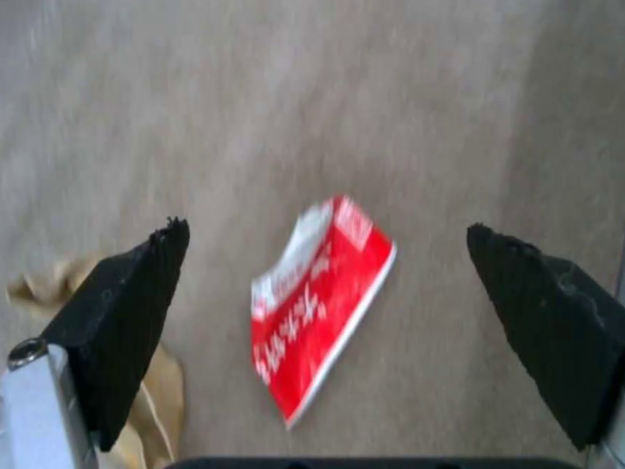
| camera-to-spot at 58,237 distance | 14.9 inches |
| the spot at 186,427 observed depth | 12.9 inches |
| 3D distance between the spot at 137,217 and the spot at 388,92 | 12.2 inches |
| range to the spot at 158,151 | 15.8 inches |
| camera-to-spot at 137,217 distance | 15.0 inches |
| the spot at 529,159 depth (from camera) | 15.2 inches |
